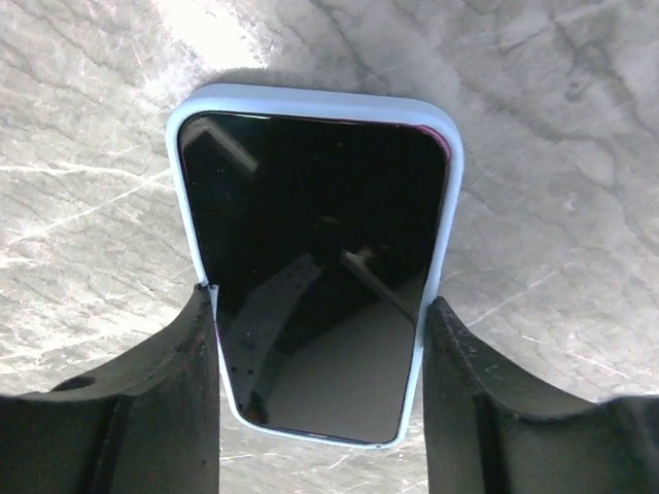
<question>Compute the norm of the vector from the marble table at x=617, y=185 to the spot at pixel x=48, y=134.
A) 161 mm
B) 41 mm
C) 81 mm
D) 320 mm</question>
<answer>A</answer>
<question>For the spot at pixel x=36, y=313 and the marble table at x=617, y=185, how much farther from the camera is the first?
A) 102 mm
B) 67 mm</question>
<answer>B</answer>
<question>camera to the light-blue phone case at x=187, y=206 distance pls
A) 82 mm
B) 128 mm
C) 312 mm
D) 200 mm</question>
<answer>B</answer>
<question>Estimate how far from the lens the spot at pixel x=169, y=357 is.
A) 167 mm
B) 91 mm</question>
<answer>B</answer>
<question>For this image, determine the depth of the spot at pixel x=534, y=314.
A) 70 mm
B) 32 mm
C) 152 mm</question>
<answer>C</answer>
<question>Between the spot at pixel x=534, y=64 and the spot at pixel x=496, y=378, which is nearer the lens?
A) the spot at pixel x=496, y=378
B) the spot at pixel x=534, y=64</question>
<answer>A</answer>
<question>Is the spot at pixel x=48, y=134 nearer to the camera than the spot at pixel x=307, y=119, or the other way round?
A) the spot at pixel x=48, y=134
B) the spot at pixel x=307, y=119</question>
<answer>B</answer>
